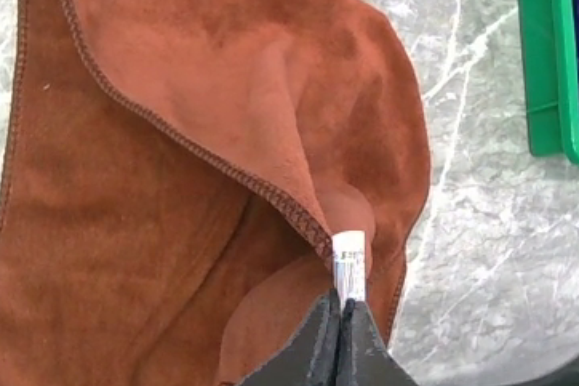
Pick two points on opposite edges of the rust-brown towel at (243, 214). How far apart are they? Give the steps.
Physical size ≈ 24.9 cm
Edge pixels: (3, 176), (405, 241)
Size in the image = √((405 - 3)² + (241 - 176)²) = 407 px
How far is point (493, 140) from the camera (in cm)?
51.2
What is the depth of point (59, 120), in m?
0.352
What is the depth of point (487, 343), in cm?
50.0
